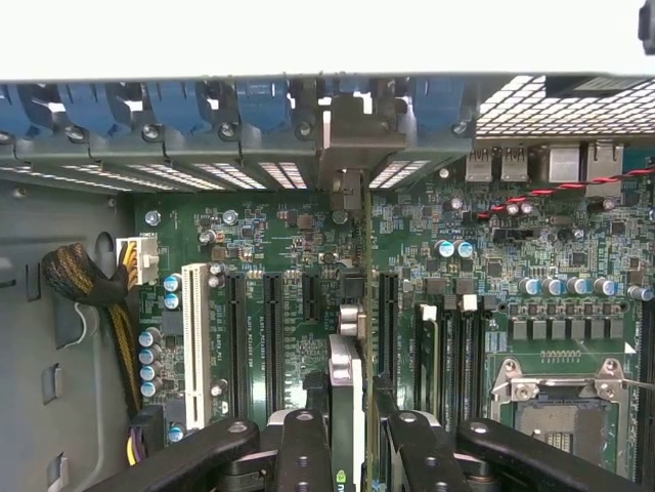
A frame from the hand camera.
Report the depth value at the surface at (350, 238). Close to 21.7 centimeters.
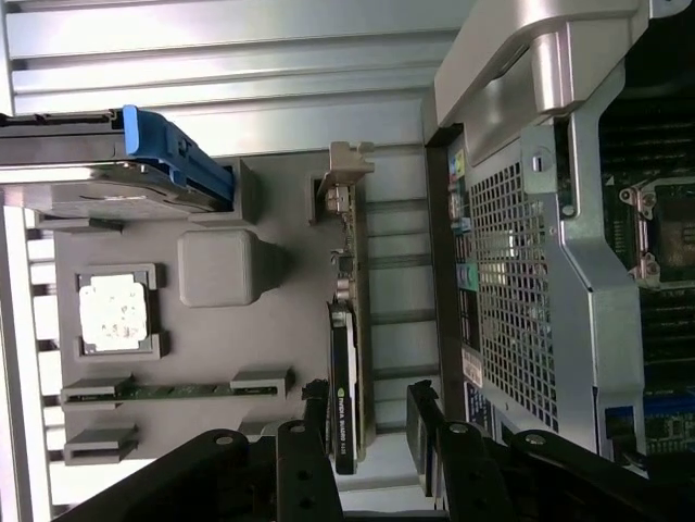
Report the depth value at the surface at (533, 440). Close to 10.1 centimeters.
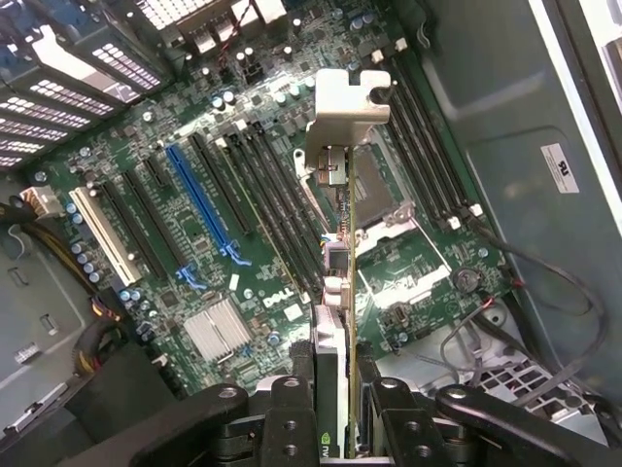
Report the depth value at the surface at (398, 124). Close to 31.0 centimeters.
